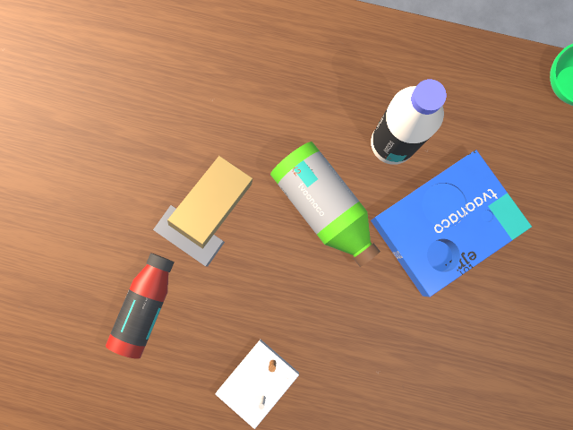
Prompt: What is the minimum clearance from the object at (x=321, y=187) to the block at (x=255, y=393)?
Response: 0.135 meters

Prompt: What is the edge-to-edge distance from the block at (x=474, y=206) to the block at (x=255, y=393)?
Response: 0.175 meters

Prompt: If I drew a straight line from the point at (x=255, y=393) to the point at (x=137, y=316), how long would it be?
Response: 0.162 meters

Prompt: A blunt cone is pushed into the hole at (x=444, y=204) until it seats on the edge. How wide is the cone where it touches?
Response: 0.053 meters

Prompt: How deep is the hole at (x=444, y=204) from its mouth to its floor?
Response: 0.004 meters

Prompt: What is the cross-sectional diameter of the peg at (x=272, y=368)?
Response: 0.008 meters

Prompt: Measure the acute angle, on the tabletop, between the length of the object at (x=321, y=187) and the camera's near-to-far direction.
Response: 36°

